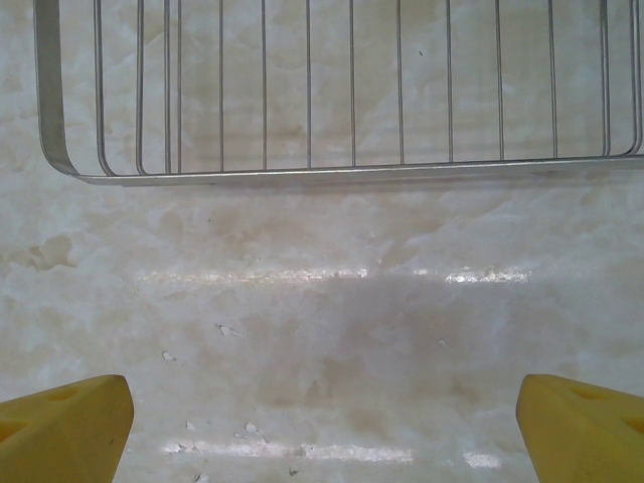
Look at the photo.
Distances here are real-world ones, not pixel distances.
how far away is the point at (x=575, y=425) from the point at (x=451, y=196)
207 mm
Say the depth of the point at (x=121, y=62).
310 mm
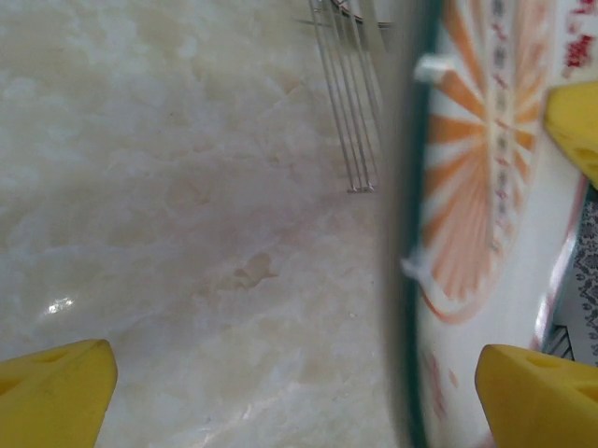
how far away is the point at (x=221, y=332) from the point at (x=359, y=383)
173 mm
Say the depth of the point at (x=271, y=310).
338 mm
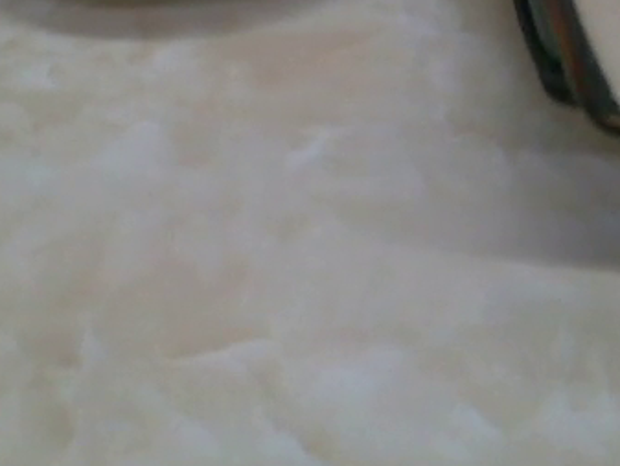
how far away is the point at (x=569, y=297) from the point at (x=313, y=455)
69 mm
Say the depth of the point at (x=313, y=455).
152 mm
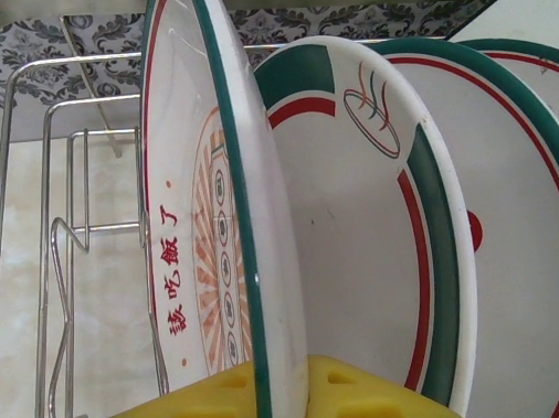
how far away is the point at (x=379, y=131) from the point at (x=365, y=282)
47 mm
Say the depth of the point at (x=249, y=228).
61 mm
